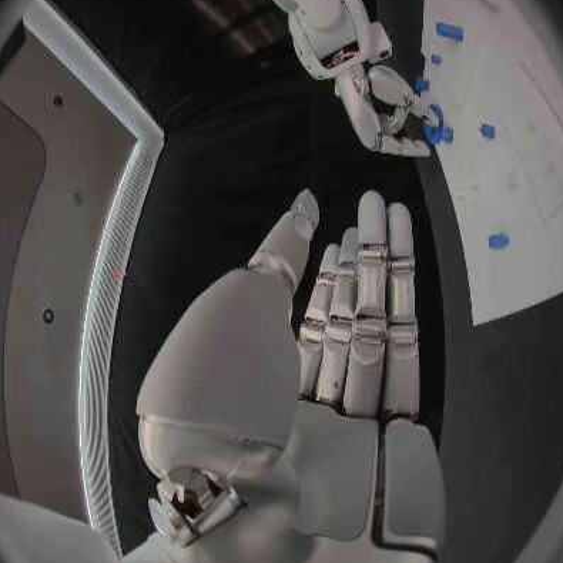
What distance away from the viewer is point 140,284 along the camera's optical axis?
40.78 inches

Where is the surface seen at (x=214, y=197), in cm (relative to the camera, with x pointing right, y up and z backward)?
(-35.0, 35.6, -96.0)

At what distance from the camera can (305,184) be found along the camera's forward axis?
2.554ft

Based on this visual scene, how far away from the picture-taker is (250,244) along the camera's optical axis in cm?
80.7

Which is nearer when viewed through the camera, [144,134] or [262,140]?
[262,140]

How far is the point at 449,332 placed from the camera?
249 millimetres

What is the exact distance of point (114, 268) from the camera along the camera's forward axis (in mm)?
1093

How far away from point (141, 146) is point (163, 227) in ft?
2.97

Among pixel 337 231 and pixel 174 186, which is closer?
pixel 337 231

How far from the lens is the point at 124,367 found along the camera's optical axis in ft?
3.05

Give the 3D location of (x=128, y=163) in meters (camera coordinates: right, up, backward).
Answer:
(-1.274, 0.811, -1.230)

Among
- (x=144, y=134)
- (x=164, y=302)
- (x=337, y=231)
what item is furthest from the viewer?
(x=144, y=134)

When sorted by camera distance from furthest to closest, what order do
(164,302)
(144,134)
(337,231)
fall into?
(144,134)
(164,302)
(337,231)

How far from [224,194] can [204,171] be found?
0.27 metres

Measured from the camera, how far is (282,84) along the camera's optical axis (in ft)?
3.37

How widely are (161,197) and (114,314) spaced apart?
29.19 inches

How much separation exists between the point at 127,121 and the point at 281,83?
55.37 inches

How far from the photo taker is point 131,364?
2.980 feet

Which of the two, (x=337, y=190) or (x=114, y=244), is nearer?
(x=337, y=190)

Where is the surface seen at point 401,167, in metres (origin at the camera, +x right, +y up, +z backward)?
(0.477, 0.365, -0.647)

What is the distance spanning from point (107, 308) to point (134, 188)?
79.5 cm

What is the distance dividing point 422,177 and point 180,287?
1.00 meters

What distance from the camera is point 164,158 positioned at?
4.369 feet
